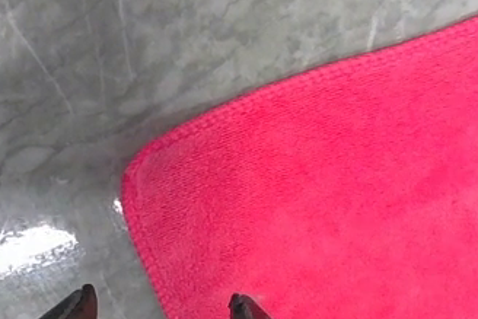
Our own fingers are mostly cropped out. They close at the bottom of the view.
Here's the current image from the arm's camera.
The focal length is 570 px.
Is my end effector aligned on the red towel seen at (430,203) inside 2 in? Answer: No.
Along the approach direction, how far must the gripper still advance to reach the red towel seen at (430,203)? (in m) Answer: The gripper's remaining advance to be level with the red towel seen at (430,203) is 0.08 m.
